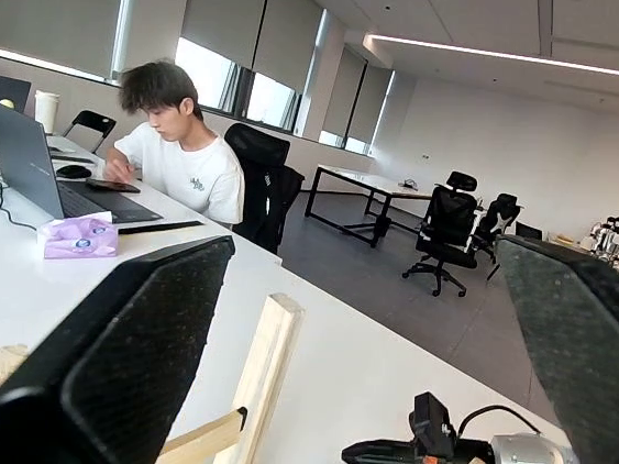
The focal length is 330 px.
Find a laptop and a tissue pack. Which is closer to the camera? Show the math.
Laptop: at (59, 200), depth ≈ 73.5 cm
Tissue pack: at (81, 238), depth ≈ 65.9 cm
Depths: 65.9 < 73.5
Answer: tissue pack
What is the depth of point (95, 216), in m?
0.679
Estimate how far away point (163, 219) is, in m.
0.935
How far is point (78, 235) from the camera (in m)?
0.655
